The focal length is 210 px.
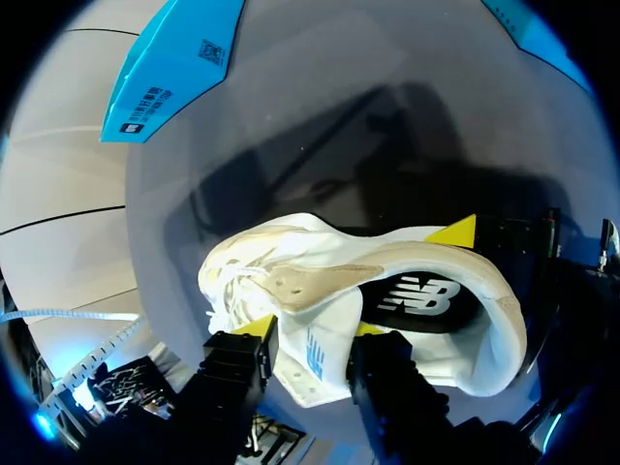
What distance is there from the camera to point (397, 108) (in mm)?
142

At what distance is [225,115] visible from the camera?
227mm

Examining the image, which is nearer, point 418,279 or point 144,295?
point 418,279

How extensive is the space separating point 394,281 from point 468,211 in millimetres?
90

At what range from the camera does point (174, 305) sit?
1.252ft

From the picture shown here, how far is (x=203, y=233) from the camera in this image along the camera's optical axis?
27.6cm

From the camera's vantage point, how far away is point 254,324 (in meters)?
0.103

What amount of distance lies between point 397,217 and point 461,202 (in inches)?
2.35

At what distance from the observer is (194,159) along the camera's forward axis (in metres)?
0.267

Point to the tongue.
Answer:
(310, 363)

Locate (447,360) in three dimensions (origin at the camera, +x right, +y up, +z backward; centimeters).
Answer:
(8.7, -7.8, -8.9)

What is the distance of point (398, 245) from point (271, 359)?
0.286 ft

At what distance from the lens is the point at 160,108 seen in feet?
0.807

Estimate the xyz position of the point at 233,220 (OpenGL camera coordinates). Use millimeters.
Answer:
(-92, 21, -243)

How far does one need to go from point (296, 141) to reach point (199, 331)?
0.394 metres

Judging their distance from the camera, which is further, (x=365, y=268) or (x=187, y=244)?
(x=187, y=244)

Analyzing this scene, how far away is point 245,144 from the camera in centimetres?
21.8

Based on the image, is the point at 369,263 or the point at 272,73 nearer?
the point at 369,263
